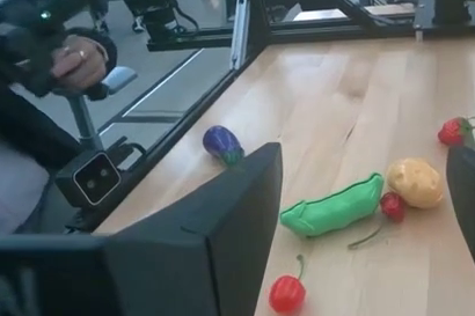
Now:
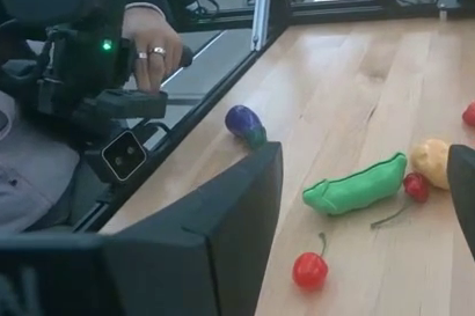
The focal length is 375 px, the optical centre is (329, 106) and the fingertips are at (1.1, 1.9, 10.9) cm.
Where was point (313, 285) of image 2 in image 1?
[290, 309]
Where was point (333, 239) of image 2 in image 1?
[310, 261]
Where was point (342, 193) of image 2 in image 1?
[320, 214]
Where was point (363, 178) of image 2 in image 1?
[340, 199]
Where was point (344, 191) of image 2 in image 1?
[322, 212]
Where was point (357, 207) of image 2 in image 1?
[335, 228]
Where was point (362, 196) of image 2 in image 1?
[339, 217]
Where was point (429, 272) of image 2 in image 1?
[405, 293]
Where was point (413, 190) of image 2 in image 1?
[389, 210]
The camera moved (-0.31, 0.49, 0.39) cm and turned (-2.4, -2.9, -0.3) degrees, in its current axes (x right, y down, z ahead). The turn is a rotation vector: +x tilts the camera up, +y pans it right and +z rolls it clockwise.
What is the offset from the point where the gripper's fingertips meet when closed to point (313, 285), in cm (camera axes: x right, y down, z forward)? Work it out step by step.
In image 1: (290, 309)
Lens distortion: small
Corrected for the turn = (290, 309) rotated by (2.4, 2.9, 0.3) degrees = (309, 288)
Shift in x = 309 - 313 = -4 px, too small to triangulate
Estimated depth ≈ 26.4 cm
Right of the camera ≈ -1.2 cm
Down from the camera ≈ 12.8 cm
From the fingertips = (right, down, depth) - fingertips = (-1.2, 12.8, 26.4) - (1.1, 1.9, 10.9) = (-2.3, 10.9, 15.5) cm
Between the fingers? no
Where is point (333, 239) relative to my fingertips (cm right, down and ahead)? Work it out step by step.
In image 1: (310, 261)
Lens distortion: small
Corrected for the turn = (310, 261) rotated by (2.4, 2.9, 0.3) degrees = (328, 243)
Shift in x = 328 - 333 = -5 px, too small to triangulate
Estimated depth ≈ 30.7 cm
Right of the camera = (x - centre x) × depth / focal length = (333 - 329) × 30.7 / 375 = 0.3 cm
Down from the camera = (y - centre y) × depth / focal length = (239 - 106) × 30.7 / 375 = 10.9 cm
From the fingertips = (right, down, depth) - fingertips = (0.3, 10.9, 30.7) - (1.1, 1.9, 10.9) = (-0.8, 9.0, 19.8) cm
Between the fingers? no
